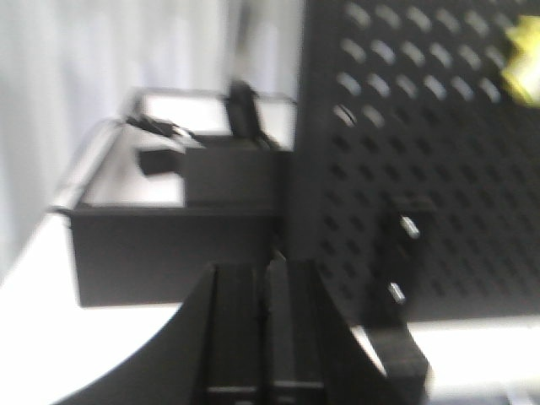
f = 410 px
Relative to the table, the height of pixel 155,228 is 6.1 cm.
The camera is 21.0 cm above the table.
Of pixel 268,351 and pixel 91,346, pixel 91,346 is lower.
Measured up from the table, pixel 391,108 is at 15.2 cm.
